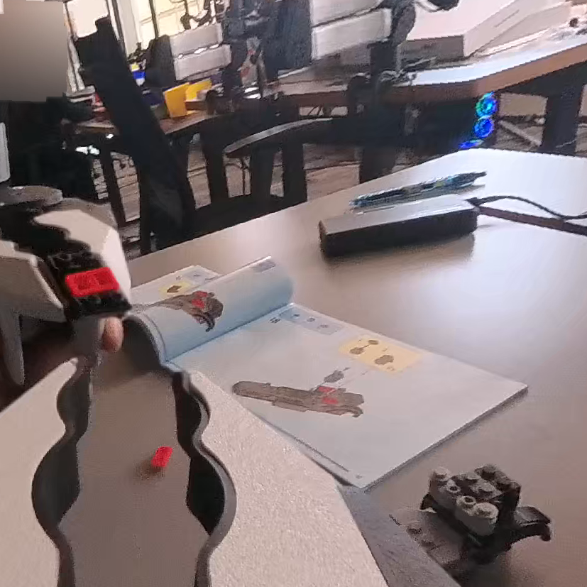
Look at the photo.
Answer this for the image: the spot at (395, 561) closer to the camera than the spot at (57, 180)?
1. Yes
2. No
1.
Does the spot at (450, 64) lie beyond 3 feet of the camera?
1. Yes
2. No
1.
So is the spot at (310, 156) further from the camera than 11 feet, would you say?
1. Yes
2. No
1.
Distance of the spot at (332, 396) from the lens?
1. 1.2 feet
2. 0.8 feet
1.
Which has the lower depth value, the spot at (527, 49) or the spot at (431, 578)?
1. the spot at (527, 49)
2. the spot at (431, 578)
2.
